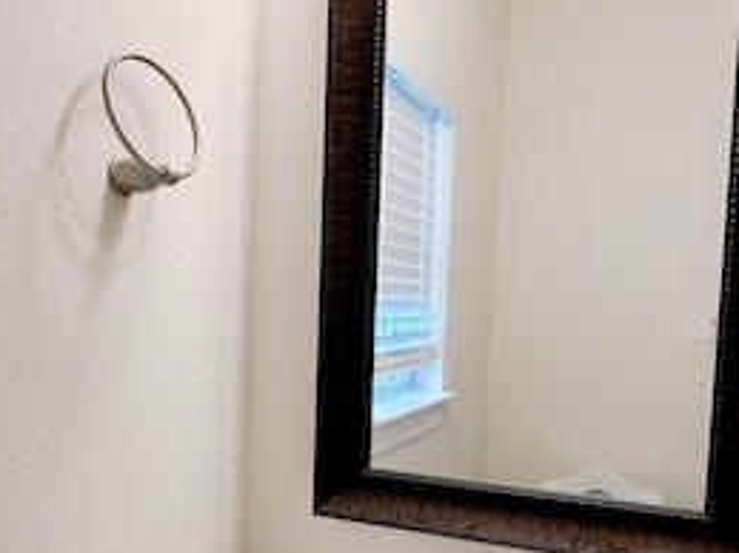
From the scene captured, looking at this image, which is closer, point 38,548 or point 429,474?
point 38,548

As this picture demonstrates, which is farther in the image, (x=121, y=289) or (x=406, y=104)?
(x=406, y=104)

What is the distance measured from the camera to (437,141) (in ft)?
3.79

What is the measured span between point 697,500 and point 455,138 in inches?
24.2

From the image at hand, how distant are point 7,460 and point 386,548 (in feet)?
1.91

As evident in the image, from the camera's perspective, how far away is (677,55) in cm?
102

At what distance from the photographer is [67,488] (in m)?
0.89

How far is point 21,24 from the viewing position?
0.85 meters

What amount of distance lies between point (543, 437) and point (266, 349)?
475 mm

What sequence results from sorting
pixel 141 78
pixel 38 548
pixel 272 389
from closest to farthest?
pixel 38 548, pixel 141 78, pixel 272 389

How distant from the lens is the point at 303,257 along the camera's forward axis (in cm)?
122

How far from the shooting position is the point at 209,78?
3.80ft

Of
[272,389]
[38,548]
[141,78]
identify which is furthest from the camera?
[272,389]

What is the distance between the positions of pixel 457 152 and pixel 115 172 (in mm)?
490

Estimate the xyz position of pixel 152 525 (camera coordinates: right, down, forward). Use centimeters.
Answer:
(-31, 36, 104)

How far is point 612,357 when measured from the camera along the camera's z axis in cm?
103

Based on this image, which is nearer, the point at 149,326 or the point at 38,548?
the point at 38,548

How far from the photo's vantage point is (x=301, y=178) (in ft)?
4.04

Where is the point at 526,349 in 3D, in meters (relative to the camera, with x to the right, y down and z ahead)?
(0.23, 0.11, 1.08)

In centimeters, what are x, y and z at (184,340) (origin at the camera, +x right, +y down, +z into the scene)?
(-28, 10, 111)

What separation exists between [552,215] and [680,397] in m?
0.31

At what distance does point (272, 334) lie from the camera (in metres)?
1.24

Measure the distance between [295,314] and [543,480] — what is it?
1.55 feet
